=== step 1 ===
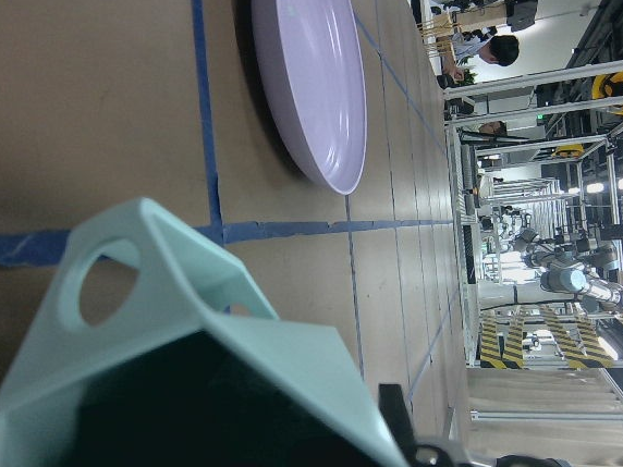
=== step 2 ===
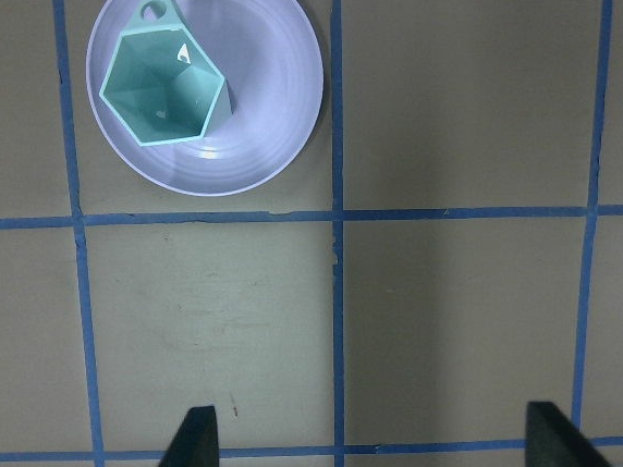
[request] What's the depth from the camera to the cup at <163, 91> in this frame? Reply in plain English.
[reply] Roughly 0.454 meters from the viewpoint.
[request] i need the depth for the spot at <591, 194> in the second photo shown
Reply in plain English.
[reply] I'd say 0.470 meters.
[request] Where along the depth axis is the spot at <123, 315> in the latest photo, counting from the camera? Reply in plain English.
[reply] Roughly 0.493 meters.
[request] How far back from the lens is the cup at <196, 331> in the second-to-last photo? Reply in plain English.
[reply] Roughly 0.096 meters from the viewpoint.
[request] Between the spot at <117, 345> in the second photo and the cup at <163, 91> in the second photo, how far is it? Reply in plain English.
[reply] Around 0.246 meters, point to point.
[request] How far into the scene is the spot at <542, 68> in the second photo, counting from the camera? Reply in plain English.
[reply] The camera is 0.453 meters from the spot at <542, 68> in the second photo.
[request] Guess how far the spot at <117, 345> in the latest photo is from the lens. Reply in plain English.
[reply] Estimated at 0.498 meters.
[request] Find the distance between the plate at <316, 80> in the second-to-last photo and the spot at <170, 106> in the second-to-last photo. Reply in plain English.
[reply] ~0.208 meters
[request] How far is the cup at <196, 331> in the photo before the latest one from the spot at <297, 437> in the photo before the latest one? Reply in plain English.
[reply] 0.032 meters
